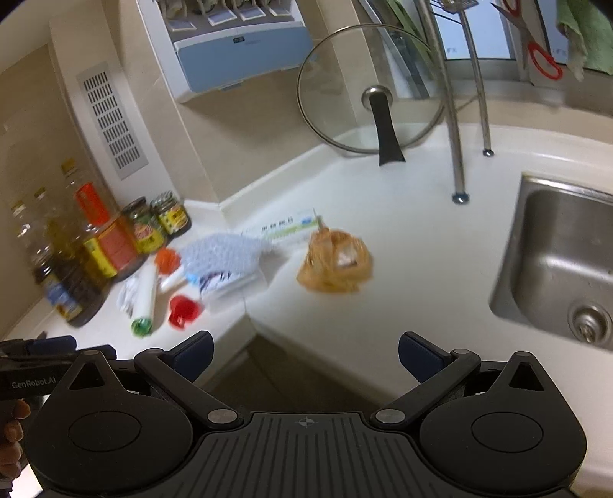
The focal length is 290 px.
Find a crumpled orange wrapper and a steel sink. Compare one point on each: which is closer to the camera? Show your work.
Crumpled orange wrapper: at (335, 264), depth ≈ 30.5 cm
Steel sink: at (513, 268), depth ≈ 27.3 cm
Compare the depths: 27.3 < 30.5
Answer: steel sink
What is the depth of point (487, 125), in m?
0.462
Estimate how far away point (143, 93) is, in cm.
46.5
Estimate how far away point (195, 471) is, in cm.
3.9
